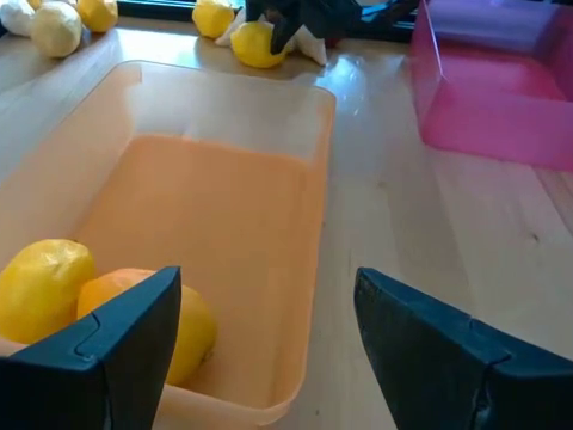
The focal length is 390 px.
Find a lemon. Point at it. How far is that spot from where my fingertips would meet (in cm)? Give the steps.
Where the fingertips would meet: at (269, 286), depth ≈ 11.0 cm
Lemon: at (41, 280), depth ≈ 19.7 cm
Forward = object depth - fingertip depth = 19.7 - 11.0 = 8.7 cm
Right of the fingertips ≈ -10.8 cm
Down from the fingertips ≈ 1.2 cm
Total distance = √(forward² + right² + down²) = √(8.7² + (-10.8)² + 1.2²) = 13.9 cm
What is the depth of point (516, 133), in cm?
33.1
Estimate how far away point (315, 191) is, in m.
0.307
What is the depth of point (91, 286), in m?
0.197
